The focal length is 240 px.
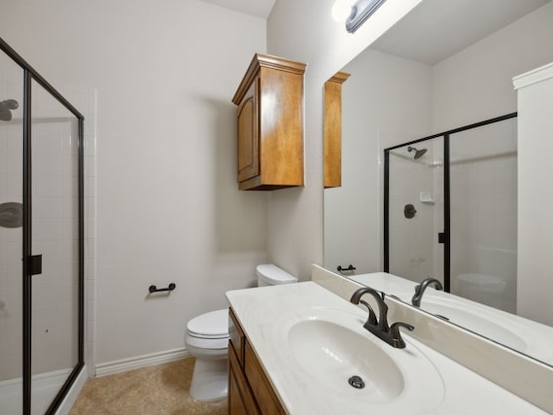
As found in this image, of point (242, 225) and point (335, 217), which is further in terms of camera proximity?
point (242, 225)

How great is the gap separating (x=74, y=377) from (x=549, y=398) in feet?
7.03

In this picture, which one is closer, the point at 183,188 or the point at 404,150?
the point at 404,150

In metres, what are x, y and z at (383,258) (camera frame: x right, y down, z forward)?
(0.43, 0.21, 1.01)

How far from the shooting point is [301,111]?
1.46m

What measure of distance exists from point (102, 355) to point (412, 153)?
2203 mm

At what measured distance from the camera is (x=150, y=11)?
1.71 m

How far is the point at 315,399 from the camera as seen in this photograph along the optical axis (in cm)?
52

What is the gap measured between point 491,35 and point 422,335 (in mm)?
841

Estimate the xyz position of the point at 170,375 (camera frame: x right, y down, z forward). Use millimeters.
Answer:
(-741, 1169, 1648)

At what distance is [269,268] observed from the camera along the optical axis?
1.80m

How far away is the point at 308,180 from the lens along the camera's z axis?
56.2 inches

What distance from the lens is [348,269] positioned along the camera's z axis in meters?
1.15

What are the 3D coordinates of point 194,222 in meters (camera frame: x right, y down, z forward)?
(-0.64, 0.11, 1.85)

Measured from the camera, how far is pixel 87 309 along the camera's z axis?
5.20 ft

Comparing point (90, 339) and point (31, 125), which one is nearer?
point (31, 125)

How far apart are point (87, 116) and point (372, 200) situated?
6.10ft

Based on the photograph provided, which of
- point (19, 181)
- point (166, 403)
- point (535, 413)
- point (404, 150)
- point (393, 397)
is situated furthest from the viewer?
point (166, 403)

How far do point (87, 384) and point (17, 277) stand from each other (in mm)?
926

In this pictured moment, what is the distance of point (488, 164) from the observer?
0.64 metres

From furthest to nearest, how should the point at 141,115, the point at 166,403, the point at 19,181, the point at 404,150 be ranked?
the point at 141,115, the point at 166,403, the point at 19,181, the point at 404,150

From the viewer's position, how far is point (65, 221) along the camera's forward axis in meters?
1.45

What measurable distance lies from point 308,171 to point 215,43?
1361mm
